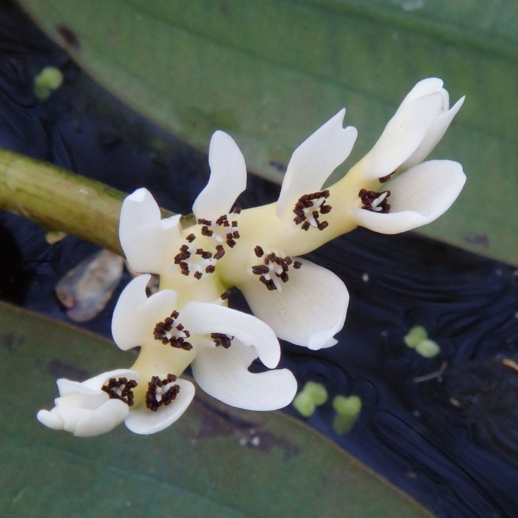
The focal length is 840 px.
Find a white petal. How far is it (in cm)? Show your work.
Position in the image: (417, 197)
Opposite edges: (366, 227), (461, 169)
Span in the image = √((461 − 366)² + (227 − 169)²) = 111 px
Actual span ≈ 1.2 cm
Depth = focal length × actual span ÷ span in the image = 840 × 1.2 ÷ 111 = 9.1 cm
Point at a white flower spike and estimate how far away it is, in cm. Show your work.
Position in the image: (301, 218)
Opposite edges: (162, 285), (462, 101)
Span in the image = √((462 − 162)² + (285 − 101)²) = 352 px
Actual span ≈ 3.8 cm
Depth = focal length × actual span ÷ span in the image = 840 × 3.8 ÷ 352 = 9.1 cm
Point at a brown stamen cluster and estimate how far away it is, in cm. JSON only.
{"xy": [273, 267], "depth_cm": 9.3}
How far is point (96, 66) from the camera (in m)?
0.120
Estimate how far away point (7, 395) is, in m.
0.109
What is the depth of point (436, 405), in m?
0.129
